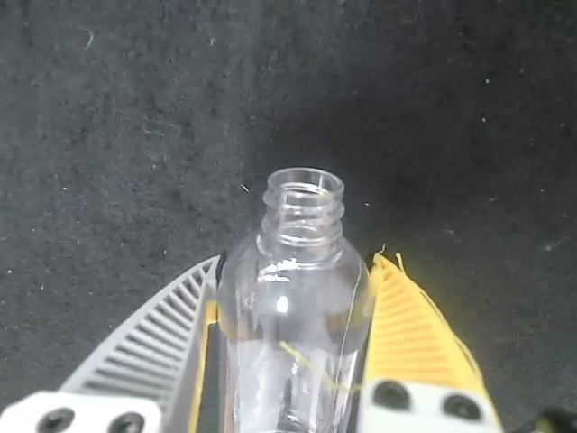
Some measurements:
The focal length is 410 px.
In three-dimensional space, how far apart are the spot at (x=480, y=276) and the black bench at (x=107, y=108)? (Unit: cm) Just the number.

15.3

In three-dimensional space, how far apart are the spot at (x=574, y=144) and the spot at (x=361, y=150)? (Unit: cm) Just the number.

7.3

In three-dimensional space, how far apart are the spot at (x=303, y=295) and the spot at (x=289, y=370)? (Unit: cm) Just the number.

2.0

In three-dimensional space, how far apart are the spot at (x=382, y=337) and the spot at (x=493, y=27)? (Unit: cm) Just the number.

9.9

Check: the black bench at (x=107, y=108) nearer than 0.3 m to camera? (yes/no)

yes

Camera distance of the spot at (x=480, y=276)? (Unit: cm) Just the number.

16.5

